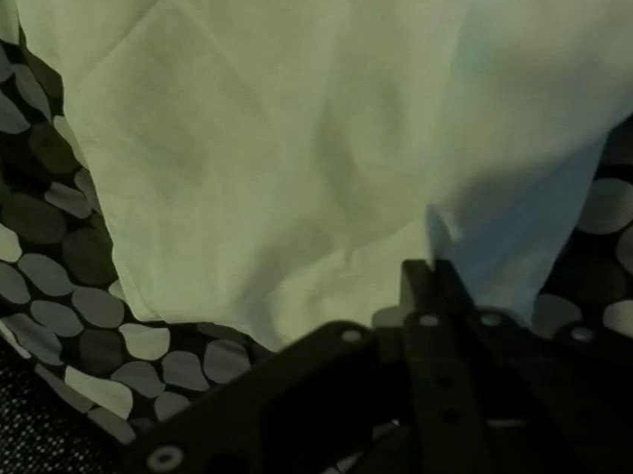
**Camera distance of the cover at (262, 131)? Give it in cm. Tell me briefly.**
Measured from the camera, the cover at (262, 131) is 28.8 centimeters away.

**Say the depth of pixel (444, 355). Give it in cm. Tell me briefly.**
From the viewpoint of this photo, pixel (444, 355) is 11.0 centimeters away.

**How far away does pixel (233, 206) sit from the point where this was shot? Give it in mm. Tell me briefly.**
The camera is separated from pixel (233, 206) by 310 millimeters.

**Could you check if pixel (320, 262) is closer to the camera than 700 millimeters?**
yes

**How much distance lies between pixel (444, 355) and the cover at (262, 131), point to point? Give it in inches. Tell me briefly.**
The direct distance between pixel (444, 355) and the cover at (262, 131) works out to 7.9 inches.

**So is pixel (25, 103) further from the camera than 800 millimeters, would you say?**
no

